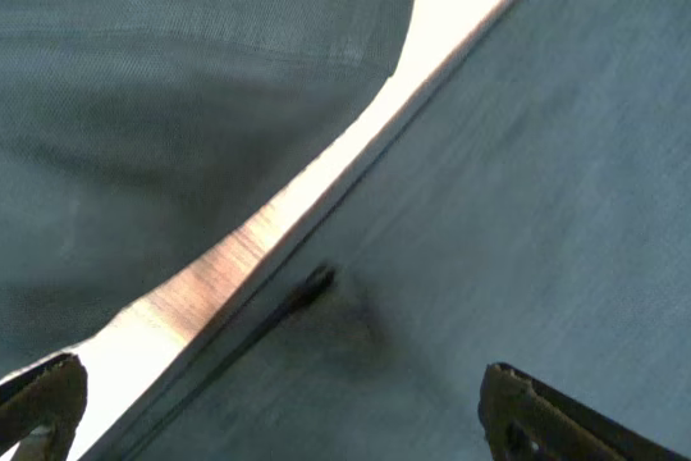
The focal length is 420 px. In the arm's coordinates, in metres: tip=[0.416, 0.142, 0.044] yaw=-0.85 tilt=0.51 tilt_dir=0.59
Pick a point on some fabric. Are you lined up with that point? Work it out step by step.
Fabric: pixel (99, 126)
Where the gripper would land: (272, 335)
Gap right in the image ≈ -0.055 m
Gap up in the image ≈ 0.067 m
Image right, in the arm's axes = (cos(yaw), sin(yaw)) = (cos(-0.85), sin(-0.85)) = (0.660, -0.751)
Image up, in the arm's axes = (-sin(yaw), cos(yaw)) = (0.751, 0.660)
Move = gap right * image right + gap up * image up = -0.055 * (0.660, -0.751) + 0.067 * (0.751, 0.660) = (0.014, 0.086) m
New position = tip + move = (0.416, 0.142) + (0.014, 0.086) = (0.430, 0.228) m
Length of the move = sqrt(0.014^2 + 0.086^2) = 0.087 m
Lined up (within 0.02 m)? 0.087 >= 0.02, so no
